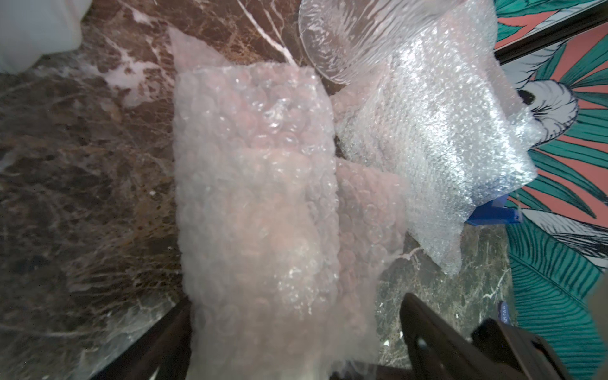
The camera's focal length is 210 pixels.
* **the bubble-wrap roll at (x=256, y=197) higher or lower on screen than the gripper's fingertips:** higher
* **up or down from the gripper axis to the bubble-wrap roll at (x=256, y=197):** up
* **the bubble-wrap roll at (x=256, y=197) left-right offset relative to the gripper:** left: 17 mm
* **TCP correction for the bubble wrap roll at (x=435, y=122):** right: 184 mm, up: 29 mm
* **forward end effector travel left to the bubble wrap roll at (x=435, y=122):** 227 mm
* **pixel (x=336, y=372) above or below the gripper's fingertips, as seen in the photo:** below
